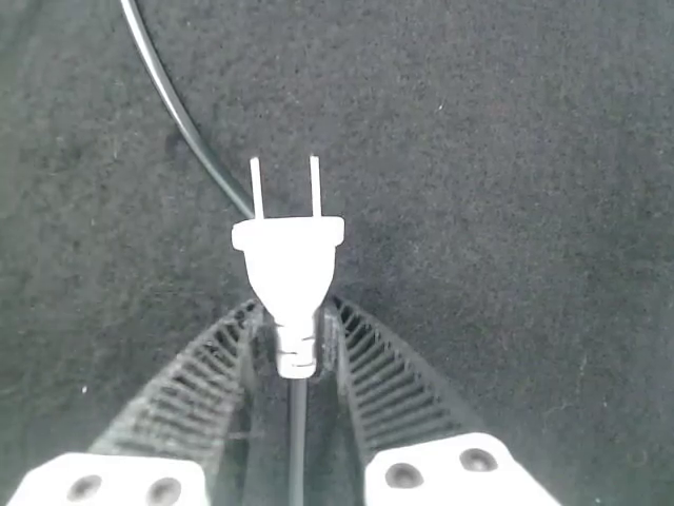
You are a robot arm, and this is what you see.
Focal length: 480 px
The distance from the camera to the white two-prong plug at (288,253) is 0.112 m.
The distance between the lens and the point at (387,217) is 0.156 m.
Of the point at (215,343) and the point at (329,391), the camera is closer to the point at (215,343).
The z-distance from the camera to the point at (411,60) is 0.164 m.
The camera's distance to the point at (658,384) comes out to 0.155 m.
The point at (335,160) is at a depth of 0.158 m.
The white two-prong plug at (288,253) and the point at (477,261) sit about 0.073 m from each other.
